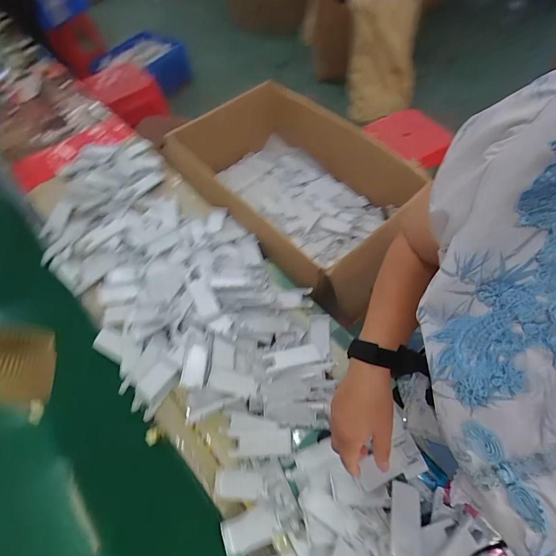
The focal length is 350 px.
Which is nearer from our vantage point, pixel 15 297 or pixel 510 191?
pixel 510 191

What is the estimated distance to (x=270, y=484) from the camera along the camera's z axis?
1.709 ft

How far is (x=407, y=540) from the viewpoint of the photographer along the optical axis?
46.9 centimetres

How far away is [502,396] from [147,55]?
247.5 cm

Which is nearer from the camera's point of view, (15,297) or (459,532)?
(459,532)

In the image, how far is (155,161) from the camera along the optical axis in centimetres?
90.0

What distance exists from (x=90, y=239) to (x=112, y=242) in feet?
0.20

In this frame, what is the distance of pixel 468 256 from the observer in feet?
0.76

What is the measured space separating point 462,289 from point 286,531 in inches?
17.31

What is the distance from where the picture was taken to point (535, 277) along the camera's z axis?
0.21 m

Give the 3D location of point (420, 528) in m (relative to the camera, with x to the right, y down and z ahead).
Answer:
(0.198, 0.347, 0.482)

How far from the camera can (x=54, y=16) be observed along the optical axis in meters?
1.82

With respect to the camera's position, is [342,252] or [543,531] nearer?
[543,531]

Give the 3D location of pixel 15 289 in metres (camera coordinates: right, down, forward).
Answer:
(-0.802, 0.036, 1.063)

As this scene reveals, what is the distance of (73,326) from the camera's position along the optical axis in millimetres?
1162

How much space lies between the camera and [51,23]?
6.124ft

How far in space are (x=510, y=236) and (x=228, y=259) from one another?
0.54 meters

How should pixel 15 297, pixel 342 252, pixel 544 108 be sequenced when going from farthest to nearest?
pixel 15 297 > pixel 342 252 > pixel 544 108

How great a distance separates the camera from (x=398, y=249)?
1.424 feet

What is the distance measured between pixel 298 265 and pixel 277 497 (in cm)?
38.4

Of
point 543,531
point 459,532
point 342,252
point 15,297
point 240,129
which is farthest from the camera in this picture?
point 15,297

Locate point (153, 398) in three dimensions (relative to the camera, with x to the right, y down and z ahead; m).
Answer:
(-0.216, 0.210, 0.602)

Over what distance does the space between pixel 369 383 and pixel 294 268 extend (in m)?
0.33
